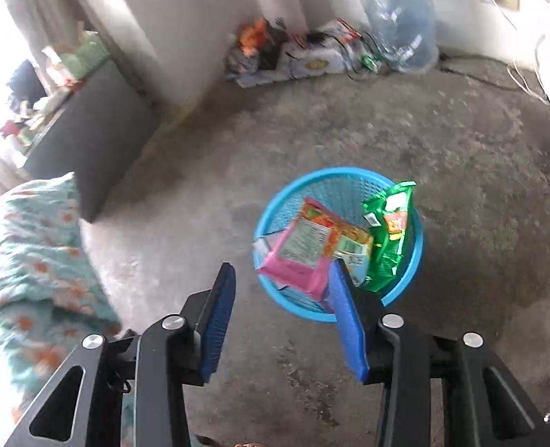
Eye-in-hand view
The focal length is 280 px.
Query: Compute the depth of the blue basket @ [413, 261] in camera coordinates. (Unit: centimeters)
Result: Roughly 33.4 cm.
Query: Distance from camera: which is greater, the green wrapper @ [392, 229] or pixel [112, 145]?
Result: I think pixel [112, 145].
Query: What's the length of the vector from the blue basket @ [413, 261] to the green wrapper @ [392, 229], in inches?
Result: They're about 2.4 in apart.
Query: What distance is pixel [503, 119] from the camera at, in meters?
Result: Looks like 0.603 m.
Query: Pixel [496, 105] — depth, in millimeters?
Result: The depth is 633 mm.
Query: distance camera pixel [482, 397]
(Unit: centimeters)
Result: 3.9 cm.
